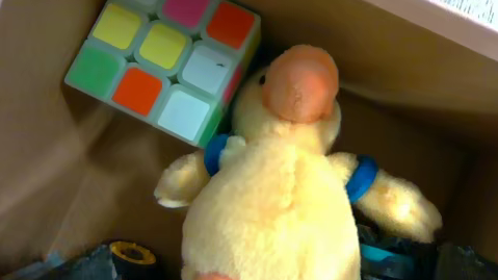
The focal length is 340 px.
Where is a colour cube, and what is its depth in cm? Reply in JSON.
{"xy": [168, 48], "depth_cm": 12.8}
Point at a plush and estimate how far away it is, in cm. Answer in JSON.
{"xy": [270, 246], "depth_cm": 10.0}
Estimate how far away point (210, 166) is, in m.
0.135
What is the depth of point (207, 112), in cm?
12.7
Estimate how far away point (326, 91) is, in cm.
12.0
